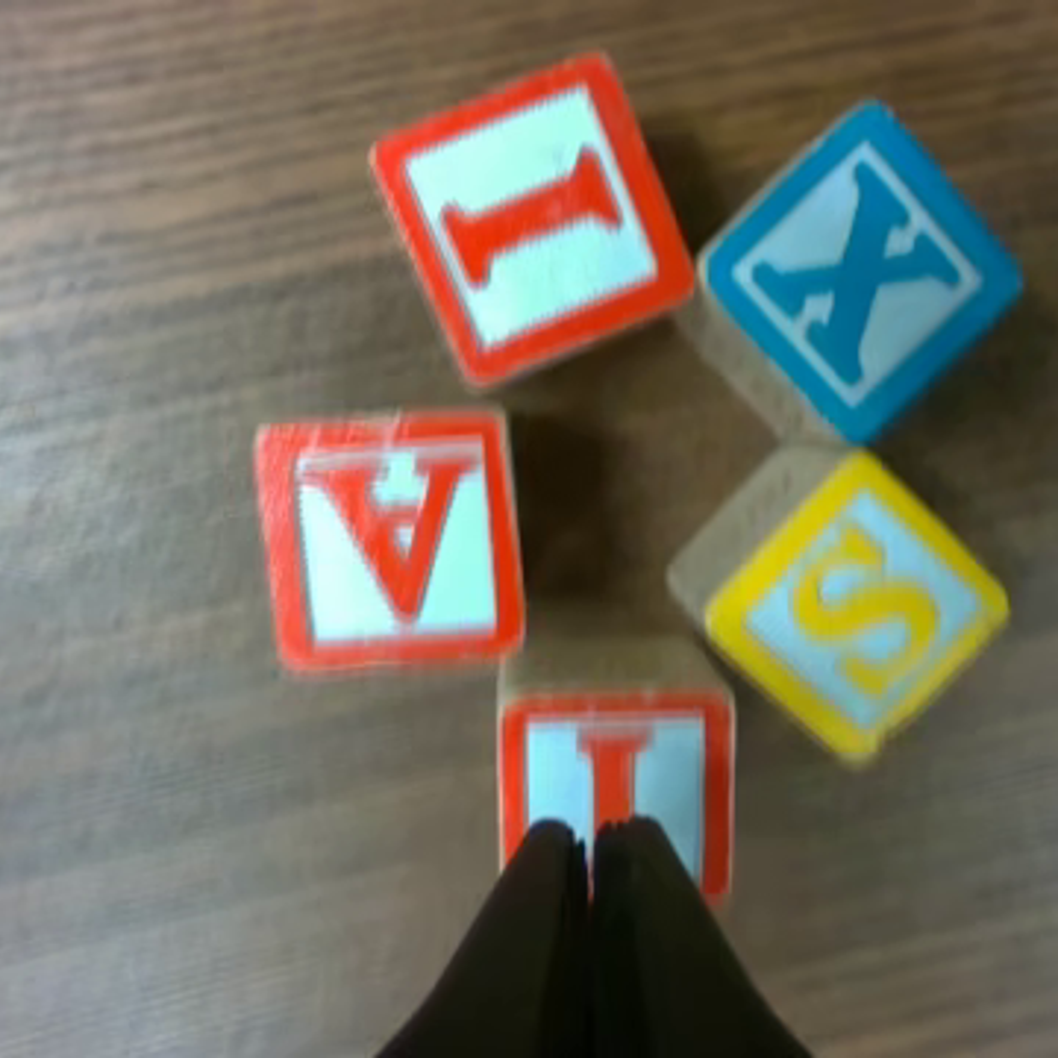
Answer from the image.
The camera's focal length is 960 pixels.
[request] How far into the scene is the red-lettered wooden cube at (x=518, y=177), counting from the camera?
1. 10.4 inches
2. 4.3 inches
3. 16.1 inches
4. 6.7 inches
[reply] 2
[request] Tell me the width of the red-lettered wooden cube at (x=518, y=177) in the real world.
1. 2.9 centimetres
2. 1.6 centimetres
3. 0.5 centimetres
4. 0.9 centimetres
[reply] 1
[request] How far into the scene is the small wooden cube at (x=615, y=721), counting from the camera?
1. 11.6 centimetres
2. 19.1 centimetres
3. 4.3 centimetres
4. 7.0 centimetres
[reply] 1
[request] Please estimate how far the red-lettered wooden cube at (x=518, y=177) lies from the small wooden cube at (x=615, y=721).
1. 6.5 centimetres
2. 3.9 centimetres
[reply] 1
